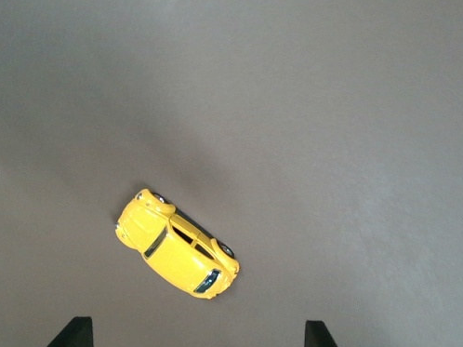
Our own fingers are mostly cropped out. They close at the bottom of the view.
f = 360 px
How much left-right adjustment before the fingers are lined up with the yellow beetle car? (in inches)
left: 0.7
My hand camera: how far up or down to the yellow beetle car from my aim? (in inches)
up: 0.6
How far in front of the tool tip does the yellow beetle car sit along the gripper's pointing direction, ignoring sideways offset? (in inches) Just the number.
4.2
